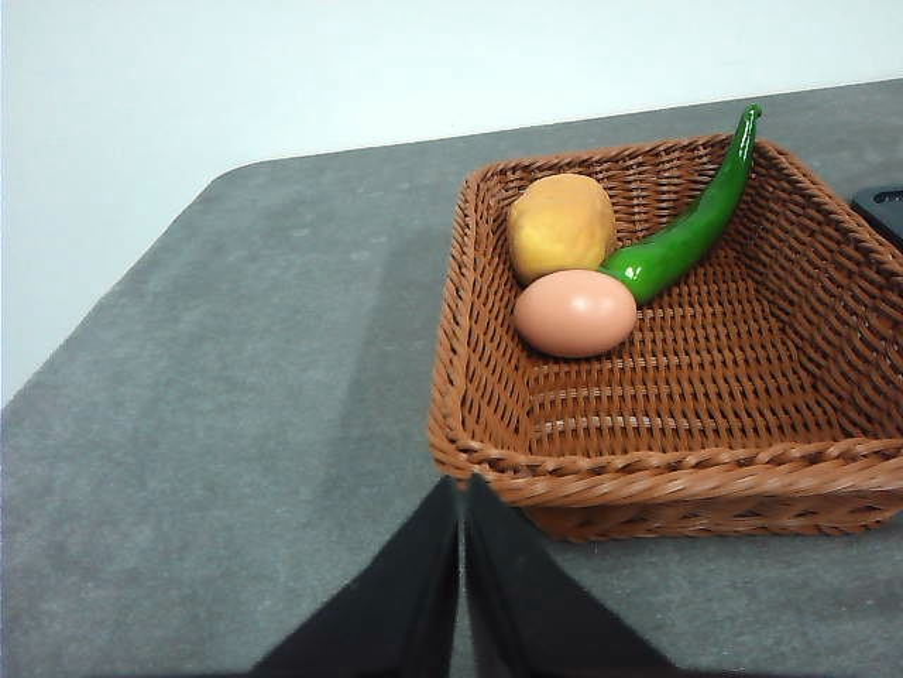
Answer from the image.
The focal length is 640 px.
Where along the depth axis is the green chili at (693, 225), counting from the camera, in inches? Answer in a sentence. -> The camera sees the green chili at (693, 225) at a depth of 14.4 inches.
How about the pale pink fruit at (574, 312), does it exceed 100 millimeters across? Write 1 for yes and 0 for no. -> 0
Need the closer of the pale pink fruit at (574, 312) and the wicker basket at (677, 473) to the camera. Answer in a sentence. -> Depth-wise, of the pale pink fruit at (574, 312) and the wicker basket at (677, 473), the nearer is the wicker basket.
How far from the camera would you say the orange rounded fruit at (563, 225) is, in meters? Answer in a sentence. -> The orange rounded fruit at (563, 225) has a depth from the camera of 0.343 meters.
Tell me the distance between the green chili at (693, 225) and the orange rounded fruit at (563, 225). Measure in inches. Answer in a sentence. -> The direct distance between the green chili at (693, 225) and the orange rounded fruit at (563, 225) works out to 3.2 inches.
